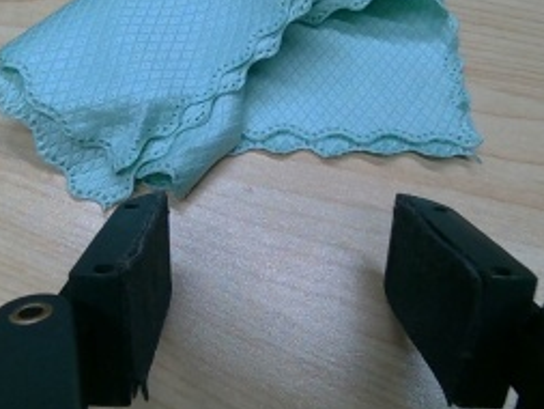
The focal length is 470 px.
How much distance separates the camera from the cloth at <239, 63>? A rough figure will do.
5 inches
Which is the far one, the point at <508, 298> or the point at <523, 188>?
the point at <523, 188>
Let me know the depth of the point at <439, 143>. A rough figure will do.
5 inches
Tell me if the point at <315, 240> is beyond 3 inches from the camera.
yes
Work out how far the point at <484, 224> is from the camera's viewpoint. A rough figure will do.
5 inches
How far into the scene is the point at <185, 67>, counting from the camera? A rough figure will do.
5 inches
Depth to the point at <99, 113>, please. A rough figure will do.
4 inches
